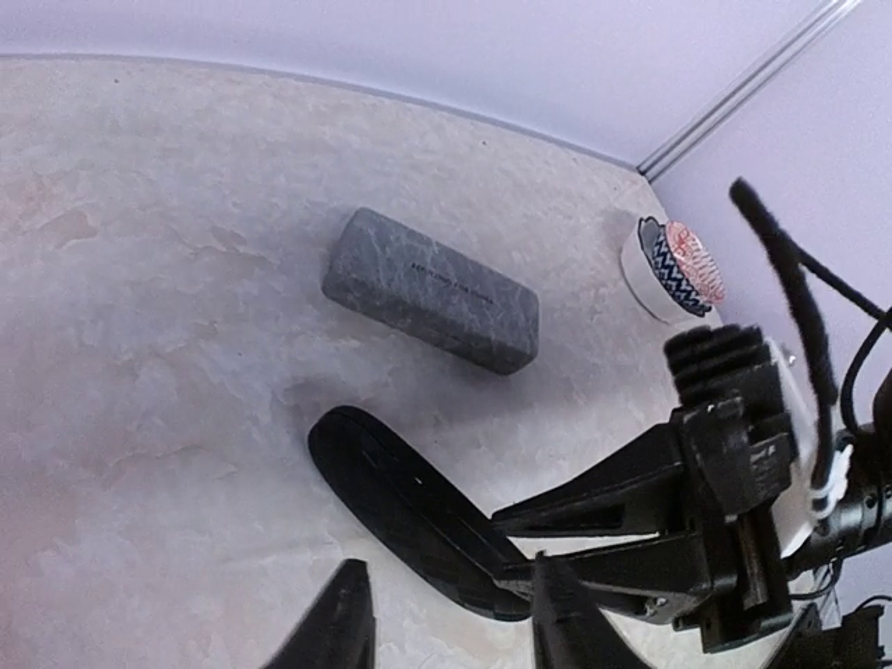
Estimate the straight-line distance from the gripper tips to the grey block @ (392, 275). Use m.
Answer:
Something like 0.247m.
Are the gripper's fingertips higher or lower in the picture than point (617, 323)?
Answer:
In the picture, the gripper's fingertips appear lower than point (617, 323).
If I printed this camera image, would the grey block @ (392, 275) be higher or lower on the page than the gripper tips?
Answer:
The grey block @ (392, 275) is higher in the camera image.
